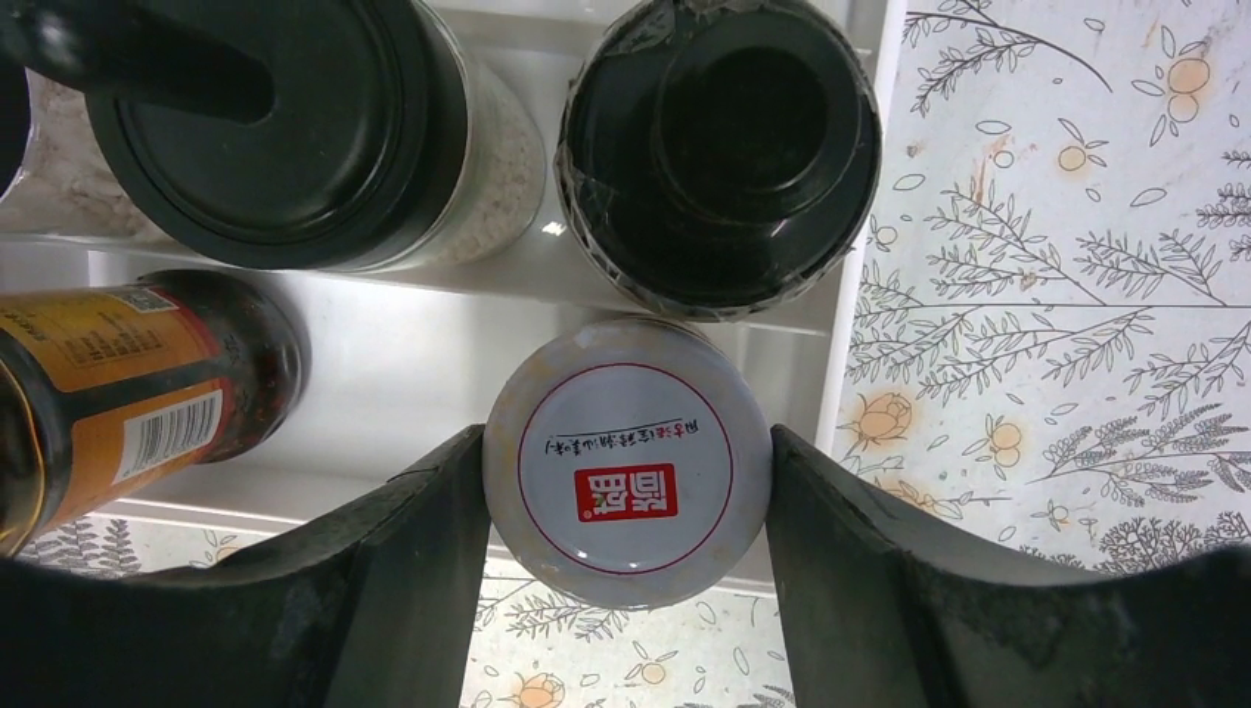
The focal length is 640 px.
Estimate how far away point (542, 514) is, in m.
0.130
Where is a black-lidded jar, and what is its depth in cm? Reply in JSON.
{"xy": [719, 151], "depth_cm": 8.0}
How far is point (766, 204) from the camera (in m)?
0.087
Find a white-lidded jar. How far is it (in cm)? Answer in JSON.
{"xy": [627, 446], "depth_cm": 12.7}
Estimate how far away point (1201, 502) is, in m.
0.229
